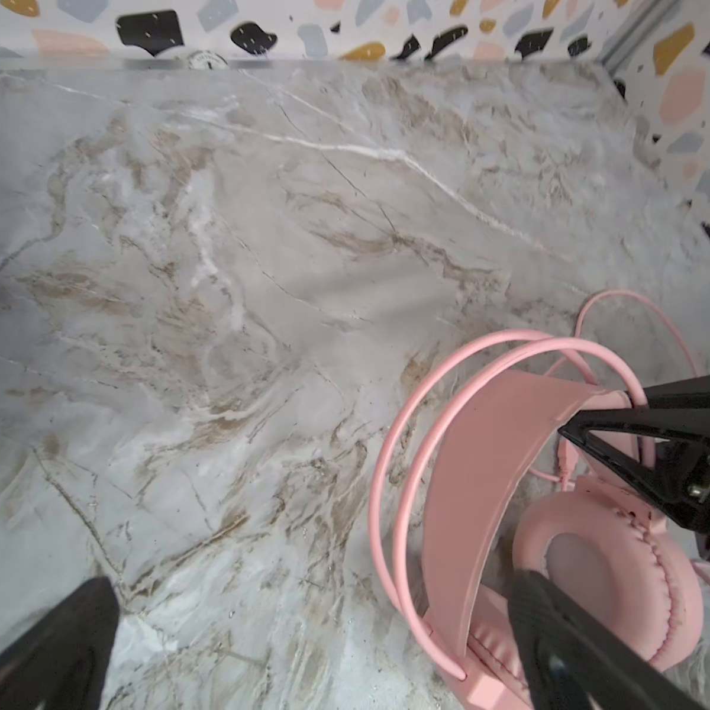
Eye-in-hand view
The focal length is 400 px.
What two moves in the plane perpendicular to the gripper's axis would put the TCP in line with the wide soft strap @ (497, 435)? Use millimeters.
96 millimeters right, then 31 millimeters down
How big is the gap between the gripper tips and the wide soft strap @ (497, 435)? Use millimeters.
About 147 millimeters
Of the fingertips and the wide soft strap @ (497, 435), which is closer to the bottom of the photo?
The fingertips
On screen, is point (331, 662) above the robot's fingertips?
No
